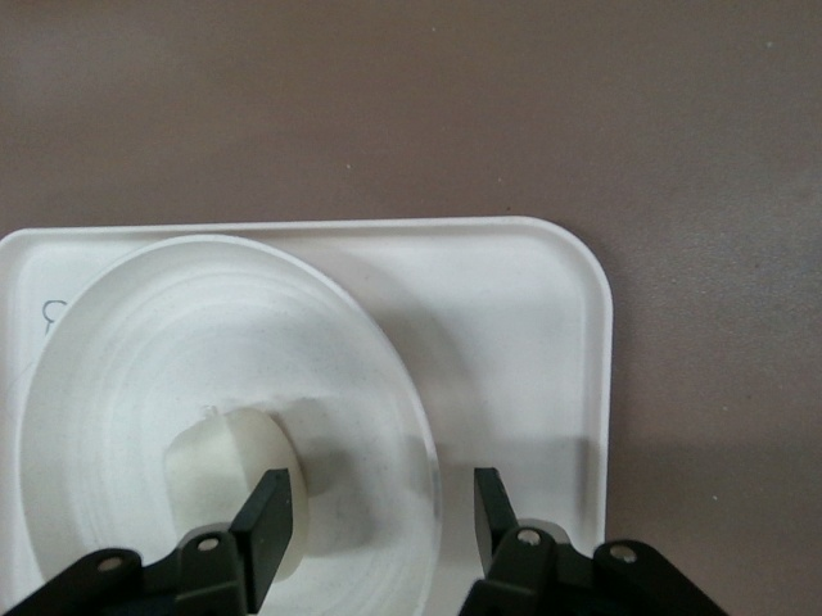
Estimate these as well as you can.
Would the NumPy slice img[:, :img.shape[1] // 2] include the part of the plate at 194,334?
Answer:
yes
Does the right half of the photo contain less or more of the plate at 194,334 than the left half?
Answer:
less
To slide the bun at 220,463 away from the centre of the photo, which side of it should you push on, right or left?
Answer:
right
